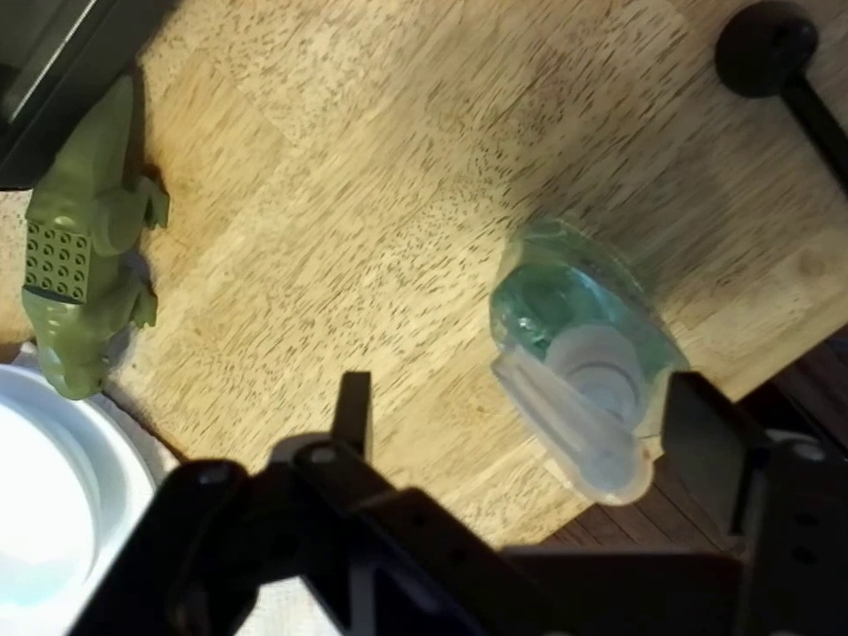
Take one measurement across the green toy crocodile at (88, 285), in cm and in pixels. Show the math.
Physical span ≈ 15.1 cm
Opposite edges: (76, 398), (110, 88)
Span in the image = √((110 - 76)² + (398 - 88)²) = 312 px
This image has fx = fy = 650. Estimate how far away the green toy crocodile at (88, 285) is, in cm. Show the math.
Depth = focal length · physical span / span in the image = 650 · 15.1 / 312 = 31.5 cm
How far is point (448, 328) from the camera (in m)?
0.322
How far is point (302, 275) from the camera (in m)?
0.328
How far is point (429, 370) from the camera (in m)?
0.330
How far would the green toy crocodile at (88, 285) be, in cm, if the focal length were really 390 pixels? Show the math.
Depth = focal length · physical span / span in the image = 390 · 15.1 / 312 = 18.9 cm
